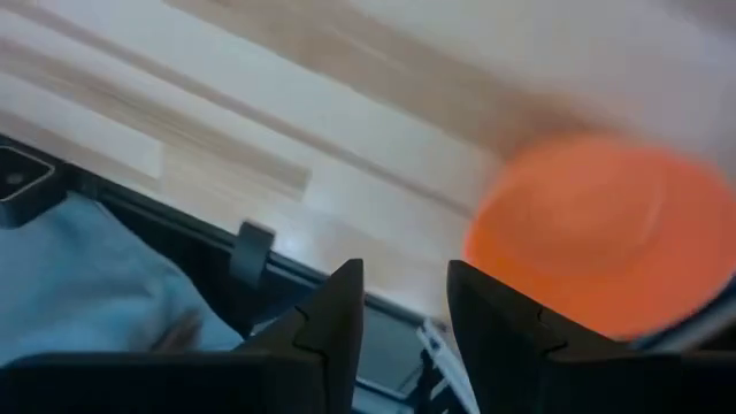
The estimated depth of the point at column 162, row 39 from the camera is 212 millimeters.
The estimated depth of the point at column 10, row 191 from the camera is 240 millimeters.
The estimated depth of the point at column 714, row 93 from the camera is 163 millimeters.
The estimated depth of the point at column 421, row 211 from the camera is 231 millimeters.
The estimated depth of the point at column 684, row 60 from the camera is 159 millimeters.
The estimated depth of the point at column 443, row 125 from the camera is 199 millimeters.
